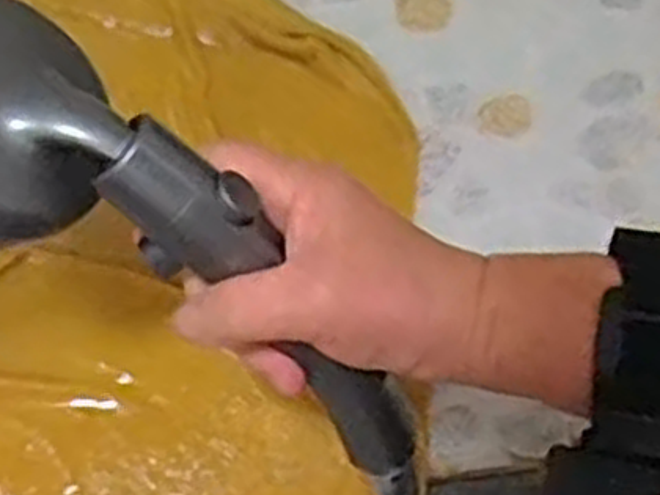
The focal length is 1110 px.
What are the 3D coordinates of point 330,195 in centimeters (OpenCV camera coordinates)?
(0.0, -1.7, 36.6)

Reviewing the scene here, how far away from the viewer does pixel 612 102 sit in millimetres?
640

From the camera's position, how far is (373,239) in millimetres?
364

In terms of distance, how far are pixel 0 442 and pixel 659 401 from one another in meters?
0.333

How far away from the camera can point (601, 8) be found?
2.168 ft

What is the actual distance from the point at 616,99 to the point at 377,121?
0.443ft

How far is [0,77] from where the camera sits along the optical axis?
0.350 meters

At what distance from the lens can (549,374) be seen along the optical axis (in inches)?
14.39

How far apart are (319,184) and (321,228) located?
0.057 ft

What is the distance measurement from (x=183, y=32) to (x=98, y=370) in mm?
199

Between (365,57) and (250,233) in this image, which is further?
(365,57)

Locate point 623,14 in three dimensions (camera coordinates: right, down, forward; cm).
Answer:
(16.9, -13.6, 66.1)

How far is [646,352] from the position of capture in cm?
35.6

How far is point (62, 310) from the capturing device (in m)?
0.572

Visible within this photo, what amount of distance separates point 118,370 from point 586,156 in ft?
0.915

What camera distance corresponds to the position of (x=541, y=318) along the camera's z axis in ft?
1.194

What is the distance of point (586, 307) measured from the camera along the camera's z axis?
36.1cm

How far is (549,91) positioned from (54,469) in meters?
0.340

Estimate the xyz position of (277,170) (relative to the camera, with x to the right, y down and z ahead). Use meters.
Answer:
(-0.018, -0.026, 0.373)
